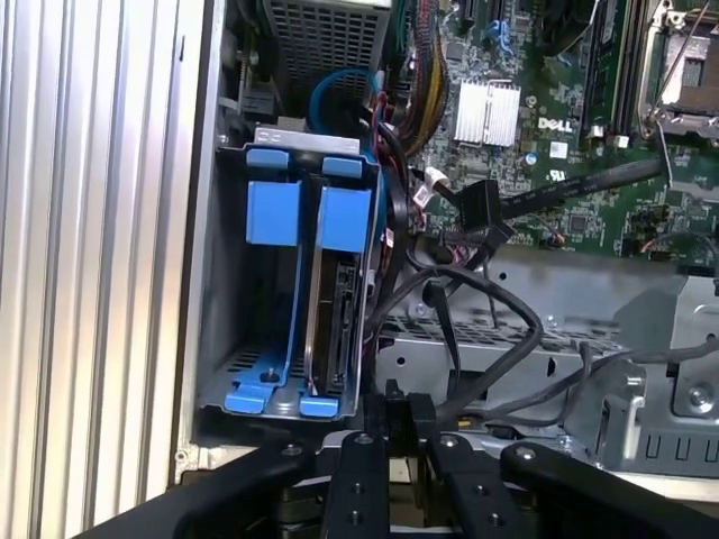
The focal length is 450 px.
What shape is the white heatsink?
The white heatsink is roughly square, with ridges.

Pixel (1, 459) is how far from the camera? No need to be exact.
roughly 34 cm

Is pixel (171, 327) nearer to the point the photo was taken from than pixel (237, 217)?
no

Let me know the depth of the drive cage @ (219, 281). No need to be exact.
roughly 22 cm

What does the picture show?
A black gripper reaches into an open Dell computer with a green circuit board, black cables and a drive bay with blue plastic parts, next to a ridged metallic surface.

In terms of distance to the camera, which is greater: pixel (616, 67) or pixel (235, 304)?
pixel (616, 67)

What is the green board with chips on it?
A computer motherboard

